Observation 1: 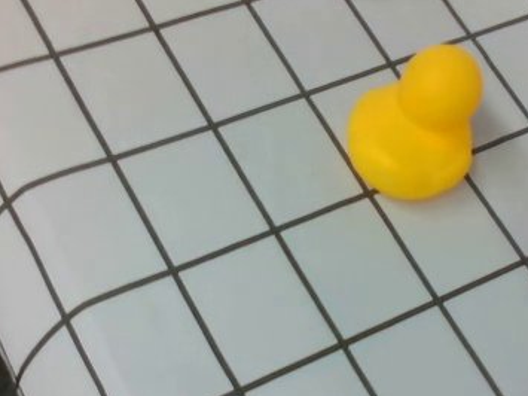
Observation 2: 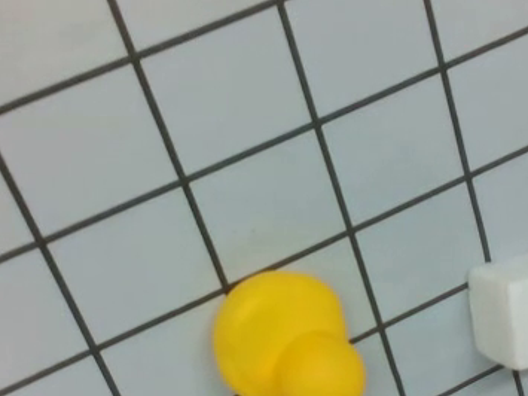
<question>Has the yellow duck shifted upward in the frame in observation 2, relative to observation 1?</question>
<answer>no</answer>
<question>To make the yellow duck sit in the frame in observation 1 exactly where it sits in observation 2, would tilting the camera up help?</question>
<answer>yes</answer>
